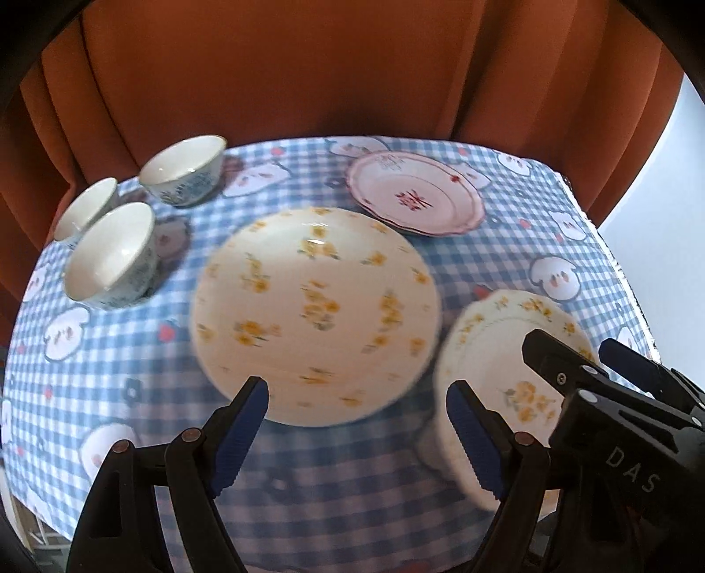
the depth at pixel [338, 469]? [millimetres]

178

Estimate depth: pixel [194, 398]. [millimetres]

191

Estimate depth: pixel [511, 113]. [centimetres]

37.4

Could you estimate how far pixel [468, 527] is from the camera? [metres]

0.156

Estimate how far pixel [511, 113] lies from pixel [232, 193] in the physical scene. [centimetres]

54.3

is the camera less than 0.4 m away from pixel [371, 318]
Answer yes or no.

yes

